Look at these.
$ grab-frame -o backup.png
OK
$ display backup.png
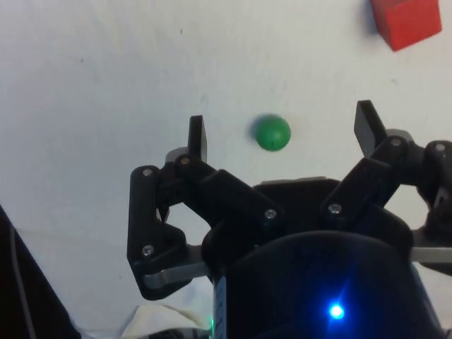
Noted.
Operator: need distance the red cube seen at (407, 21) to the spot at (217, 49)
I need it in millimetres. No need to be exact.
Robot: Around 192 mm
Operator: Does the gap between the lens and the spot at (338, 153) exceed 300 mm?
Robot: Yes
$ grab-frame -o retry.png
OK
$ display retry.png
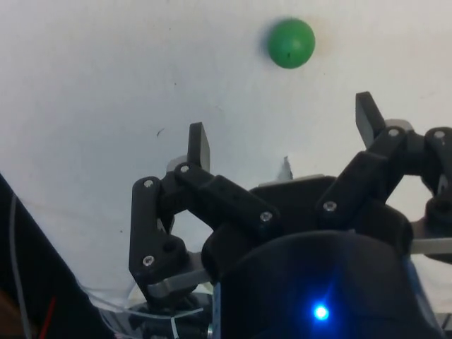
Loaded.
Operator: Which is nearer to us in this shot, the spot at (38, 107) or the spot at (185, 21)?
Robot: The spot at (185, 21)
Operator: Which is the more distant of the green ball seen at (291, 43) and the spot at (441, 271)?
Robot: The spot at (441, 271)
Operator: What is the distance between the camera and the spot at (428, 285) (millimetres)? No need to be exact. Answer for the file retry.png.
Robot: Around 724 mm
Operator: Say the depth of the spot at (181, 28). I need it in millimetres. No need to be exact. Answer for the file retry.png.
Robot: Around 413 mm
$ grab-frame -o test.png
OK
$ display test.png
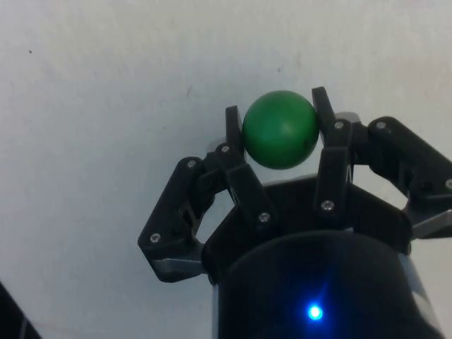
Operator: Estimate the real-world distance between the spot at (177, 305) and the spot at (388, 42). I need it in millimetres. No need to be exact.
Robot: Around 383 mm
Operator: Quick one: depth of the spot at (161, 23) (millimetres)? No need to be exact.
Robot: Around 352 mm
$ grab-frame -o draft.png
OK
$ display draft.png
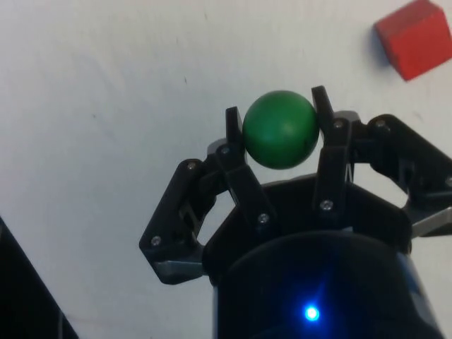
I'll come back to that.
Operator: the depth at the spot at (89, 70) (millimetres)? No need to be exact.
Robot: Around 455 mm
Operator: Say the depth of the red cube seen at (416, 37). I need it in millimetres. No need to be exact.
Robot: Around 382 mm
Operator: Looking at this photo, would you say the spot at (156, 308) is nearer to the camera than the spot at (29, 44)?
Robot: No
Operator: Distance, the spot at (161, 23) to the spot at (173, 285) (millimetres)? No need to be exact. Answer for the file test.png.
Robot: Around 308 mm
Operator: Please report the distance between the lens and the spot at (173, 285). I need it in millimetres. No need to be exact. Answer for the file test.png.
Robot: Around 522 mm
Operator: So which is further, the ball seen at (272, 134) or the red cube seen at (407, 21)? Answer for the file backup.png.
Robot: The ball
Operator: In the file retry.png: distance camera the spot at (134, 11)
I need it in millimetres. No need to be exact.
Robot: Around 403 mm
